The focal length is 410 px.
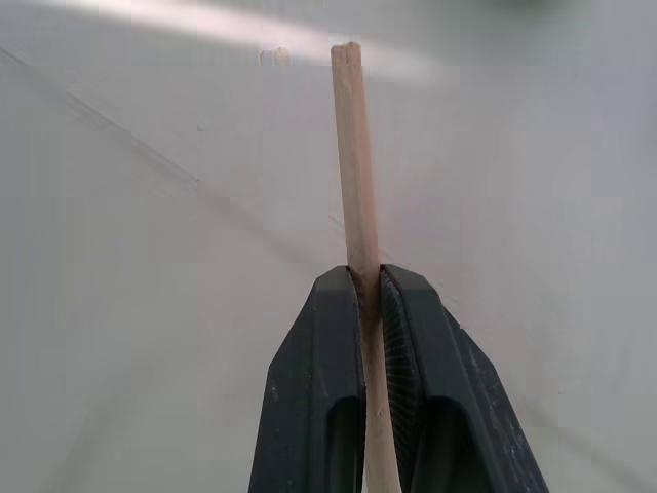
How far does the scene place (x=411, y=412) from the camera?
0.064 metres

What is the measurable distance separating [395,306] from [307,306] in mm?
17

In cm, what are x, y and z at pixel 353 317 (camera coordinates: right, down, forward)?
(0.5, 1.2, 7.2)

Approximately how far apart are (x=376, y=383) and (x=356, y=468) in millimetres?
30

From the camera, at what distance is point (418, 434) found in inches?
2.46

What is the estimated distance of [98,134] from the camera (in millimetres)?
182

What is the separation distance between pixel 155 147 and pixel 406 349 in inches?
6.39

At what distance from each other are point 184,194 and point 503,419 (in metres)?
0.156

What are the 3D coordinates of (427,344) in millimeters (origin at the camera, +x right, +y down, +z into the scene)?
(16, 15, 66)

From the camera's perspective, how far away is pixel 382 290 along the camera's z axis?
9.0 cm

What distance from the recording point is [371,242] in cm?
9.8

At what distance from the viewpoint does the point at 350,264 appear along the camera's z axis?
0.098 meters

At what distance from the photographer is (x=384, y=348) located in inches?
3.34

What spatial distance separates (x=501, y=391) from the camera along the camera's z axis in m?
0.063

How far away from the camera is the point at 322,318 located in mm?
72

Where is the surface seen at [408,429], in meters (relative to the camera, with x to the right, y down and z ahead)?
(0.013, 0.029, 0.066)
